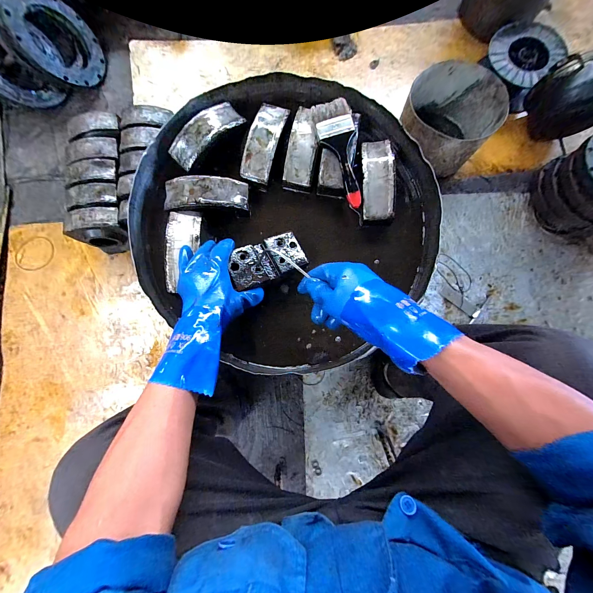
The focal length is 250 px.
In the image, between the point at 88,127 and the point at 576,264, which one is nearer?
the point at 88,127

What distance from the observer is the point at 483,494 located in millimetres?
323

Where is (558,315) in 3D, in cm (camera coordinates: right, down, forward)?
(89.7, 6.7, 86.8)

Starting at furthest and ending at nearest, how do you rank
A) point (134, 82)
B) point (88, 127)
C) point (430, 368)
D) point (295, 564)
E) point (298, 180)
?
point (134, 82) > point (88, 127) > point (298, 180) > point (430, 368) > point (295, 564)

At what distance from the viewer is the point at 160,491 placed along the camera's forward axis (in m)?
0.264

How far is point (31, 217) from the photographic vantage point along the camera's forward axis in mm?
893

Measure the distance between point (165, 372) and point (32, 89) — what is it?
1230 millimetres

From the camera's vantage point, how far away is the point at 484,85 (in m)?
0.786

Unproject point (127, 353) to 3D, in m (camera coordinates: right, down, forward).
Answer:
(-0.560, 0.189, 0.841)

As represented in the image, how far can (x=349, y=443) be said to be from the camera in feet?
2.540

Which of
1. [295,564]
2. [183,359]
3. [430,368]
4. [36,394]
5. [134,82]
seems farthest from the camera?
[134,82]

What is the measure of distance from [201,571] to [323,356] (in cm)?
32.8

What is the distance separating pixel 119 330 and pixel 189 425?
71.0 centimetres

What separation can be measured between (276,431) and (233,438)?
0.134 metres

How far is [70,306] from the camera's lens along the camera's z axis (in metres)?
0.861

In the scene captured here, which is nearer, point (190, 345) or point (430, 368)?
point (430, 368)

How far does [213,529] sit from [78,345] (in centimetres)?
82.2

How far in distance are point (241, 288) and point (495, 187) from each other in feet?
3.200

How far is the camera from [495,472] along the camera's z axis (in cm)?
31.9

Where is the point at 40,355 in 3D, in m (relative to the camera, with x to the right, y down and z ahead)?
(-0.842, 0.194, 0.834)

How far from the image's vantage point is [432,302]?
0.851 m

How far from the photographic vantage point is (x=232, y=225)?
1.719 ft

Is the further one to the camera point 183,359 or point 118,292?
point 118,292
